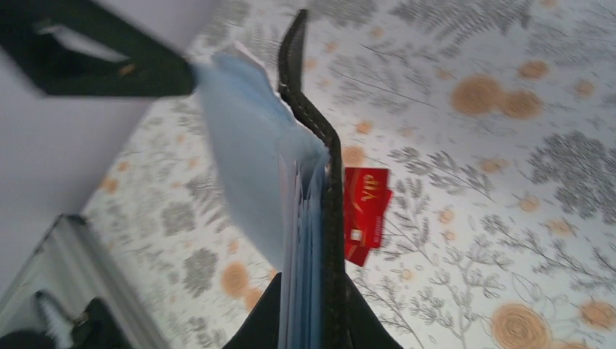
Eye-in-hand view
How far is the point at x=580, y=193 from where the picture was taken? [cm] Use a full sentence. Measured from the camera, the point at x=580, y=193 is 26.0 centimeters away.
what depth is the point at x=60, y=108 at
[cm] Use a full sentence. The point at x=60, y=108 lies at roughly 49.4 centimeters from the camera.
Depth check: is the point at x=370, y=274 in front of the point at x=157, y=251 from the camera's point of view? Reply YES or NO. YES
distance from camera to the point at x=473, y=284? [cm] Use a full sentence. In camera coordinates, the point at x=473, y=284 has a depth of 27.4 centimeters.
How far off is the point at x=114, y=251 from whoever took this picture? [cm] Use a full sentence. Relative to the camera, the point at x=114, y=251 sits at a depth of 48.8 centimeters.
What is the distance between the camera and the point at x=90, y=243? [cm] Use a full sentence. By my estimate, the point at x=90, y=243 is 53.0 centimeters from the camera.
